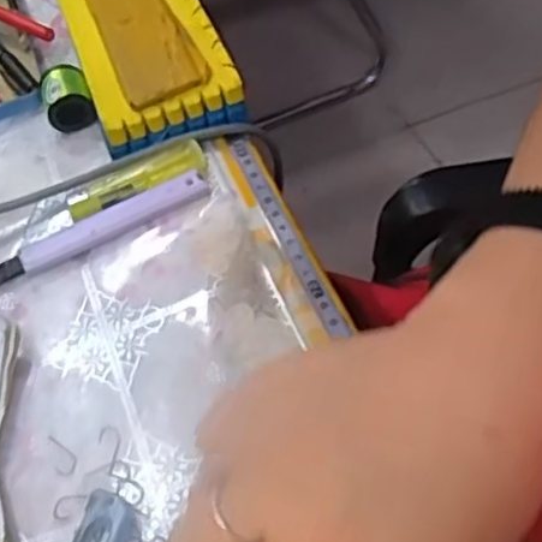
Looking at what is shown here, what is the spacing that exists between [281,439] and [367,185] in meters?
1.178

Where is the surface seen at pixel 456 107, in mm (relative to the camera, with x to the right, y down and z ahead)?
(329, -297, 1472)

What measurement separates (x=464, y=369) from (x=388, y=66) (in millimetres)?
1297

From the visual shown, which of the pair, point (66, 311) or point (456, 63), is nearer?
point (66, 311)

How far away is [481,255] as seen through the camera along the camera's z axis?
26.9 centimetres

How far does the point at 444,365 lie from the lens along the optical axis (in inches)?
9.28

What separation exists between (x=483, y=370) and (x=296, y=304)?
15.0cm

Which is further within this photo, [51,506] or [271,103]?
[271,103]

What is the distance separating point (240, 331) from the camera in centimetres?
36.5

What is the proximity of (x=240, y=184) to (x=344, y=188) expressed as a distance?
987 mm

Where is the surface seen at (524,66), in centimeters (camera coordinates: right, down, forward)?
(45.3, -37.2, 148.7)

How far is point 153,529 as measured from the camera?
1.046 ft

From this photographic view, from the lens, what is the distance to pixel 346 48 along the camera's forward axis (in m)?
1.454

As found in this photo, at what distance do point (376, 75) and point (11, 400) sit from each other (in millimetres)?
1207

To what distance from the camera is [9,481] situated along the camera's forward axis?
1.099 ft

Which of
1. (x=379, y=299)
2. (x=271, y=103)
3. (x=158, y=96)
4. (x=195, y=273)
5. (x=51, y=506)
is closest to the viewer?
(x=51, y=506)

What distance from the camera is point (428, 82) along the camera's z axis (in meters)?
1.465

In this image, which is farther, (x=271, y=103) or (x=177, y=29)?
(x=271, y=103)

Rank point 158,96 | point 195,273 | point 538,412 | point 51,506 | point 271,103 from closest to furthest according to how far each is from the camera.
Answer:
point 538,412, point 51,506, point 195,273, point 158,96, point 271,103

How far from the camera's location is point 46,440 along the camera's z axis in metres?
0.346

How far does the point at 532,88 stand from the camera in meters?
1.461

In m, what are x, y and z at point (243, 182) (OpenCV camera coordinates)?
(-0.015, -0.047, 0.421)

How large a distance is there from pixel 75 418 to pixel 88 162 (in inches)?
6.20
